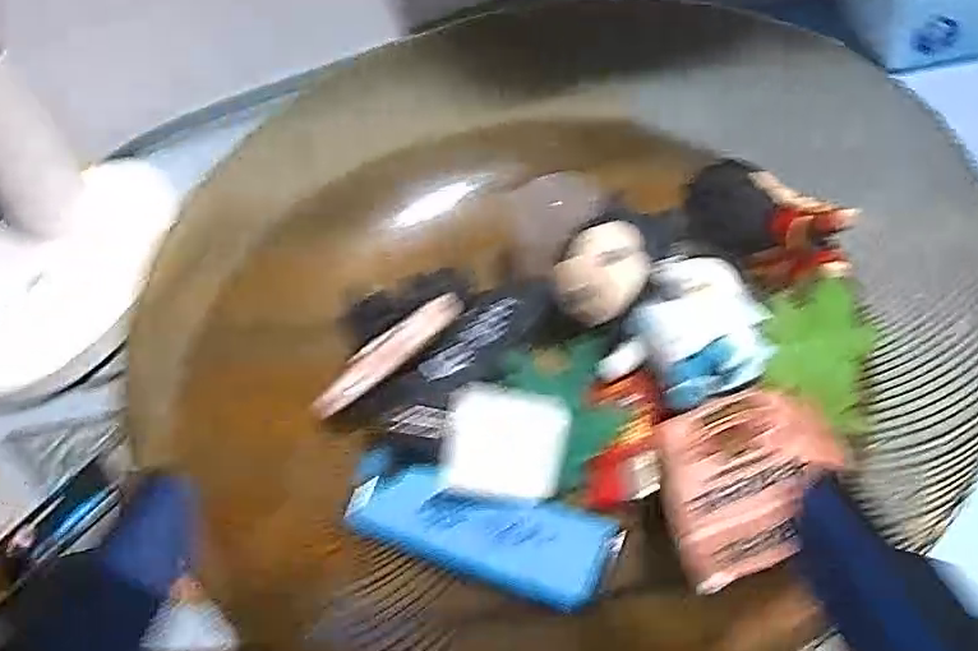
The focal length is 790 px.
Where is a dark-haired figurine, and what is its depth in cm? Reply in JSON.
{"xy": [612, 267], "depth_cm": 24.1}
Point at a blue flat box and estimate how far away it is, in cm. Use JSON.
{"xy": [478, 535], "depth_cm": 21.1}
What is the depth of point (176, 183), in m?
0.408
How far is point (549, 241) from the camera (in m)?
0.277
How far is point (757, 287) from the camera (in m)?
0.261
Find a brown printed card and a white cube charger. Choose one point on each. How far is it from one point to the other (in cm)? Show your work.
Brown printed card: at (733, 484), depth: about 19.2 cm
White cube charger: at (510, 442), depth: about 20.8 cm
Offset in the image plane: about 5.8 cm
Depth offset = 20.8 - 19.2 = 1.6 cm
Total distance = sqrt(offset in the image plane^2 + depth offset^2) = sqrt(5.8^2 + 1.6^2) = 6.0 cm
